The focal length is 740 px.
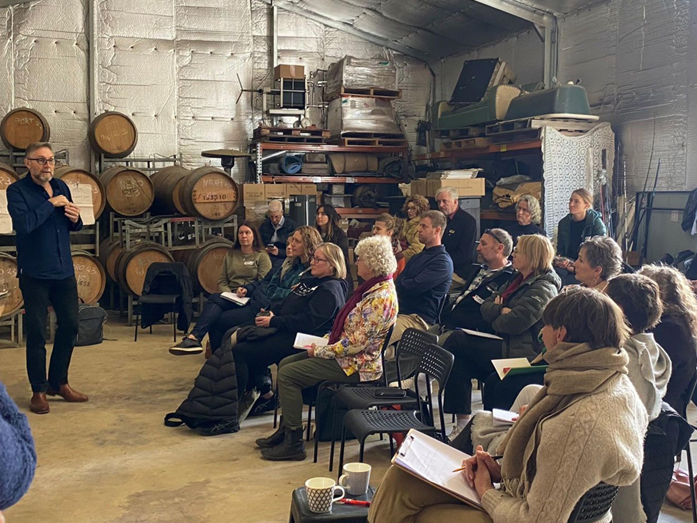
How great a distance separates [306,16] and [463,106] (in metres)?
2.77

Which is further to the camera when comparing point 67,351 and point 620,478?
point 67,351

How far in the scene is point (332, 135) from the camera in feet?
34.1

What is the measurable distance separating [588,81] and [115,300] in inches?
246

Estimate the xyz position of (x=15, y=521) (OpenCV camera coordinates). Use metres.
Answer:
(-1.57, 1.23, 3.49)

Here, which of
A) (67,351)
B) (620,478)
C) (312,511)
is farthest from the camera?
(67,351)

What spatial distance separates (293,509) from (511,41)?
27.2 feet

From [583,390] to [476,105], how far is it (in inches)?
286

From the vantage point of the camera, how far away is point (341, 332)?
4.33 meters

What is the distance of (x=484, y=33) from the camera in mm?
9894

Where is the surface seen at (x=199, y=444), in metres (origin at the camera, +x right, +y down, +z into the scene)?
(-0.92, 1.13, 4.60)

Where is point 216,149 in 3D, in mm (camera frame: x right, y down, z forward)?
(-1844, -1565, 10278)

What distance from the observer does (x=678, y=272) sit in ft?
13.2

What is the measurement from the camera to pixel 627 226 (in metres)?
7.54

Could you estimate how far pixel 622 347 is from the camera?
2486mm

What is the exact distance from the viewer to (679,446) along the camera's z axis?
267 cm

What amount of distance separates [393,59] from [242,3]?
2428 millimetres

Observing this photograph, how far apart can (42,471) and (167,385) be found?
1.93m

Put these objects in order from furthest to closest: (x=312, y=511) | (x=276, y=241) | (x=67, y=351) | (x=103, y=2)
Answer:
(x=103, y=2), (x=276, y=241), (x=67, y=351), (x=312, y=511)

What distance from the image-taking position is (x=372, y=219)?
34.1 feet

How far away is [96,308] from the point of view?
7.59 metres

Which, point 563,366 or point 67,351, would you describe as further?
point 67,351

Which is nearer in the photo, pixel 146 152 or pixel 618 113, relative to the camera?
pixel 618 113
